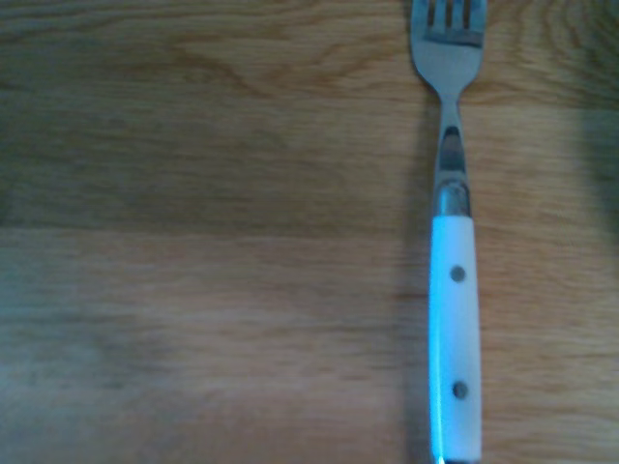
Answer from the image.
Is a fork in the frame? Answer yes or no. Yes
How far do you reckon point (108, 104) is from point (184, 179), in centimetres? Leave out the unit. 4.2
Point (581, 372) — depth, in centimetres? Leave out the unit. 20.6
